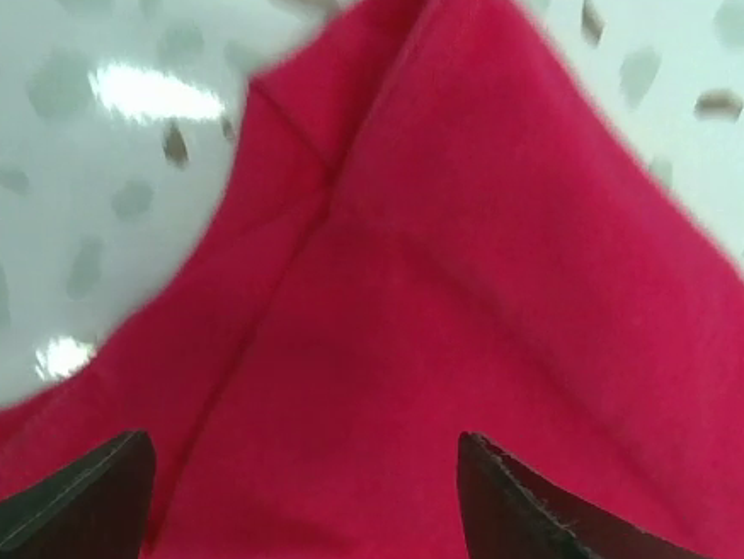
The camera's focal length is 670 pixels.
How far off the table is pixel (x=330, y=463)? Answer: 0.000 metres
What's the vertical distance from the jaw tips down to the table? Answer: 0.045 metres
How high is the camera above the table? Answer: 0.181 metres
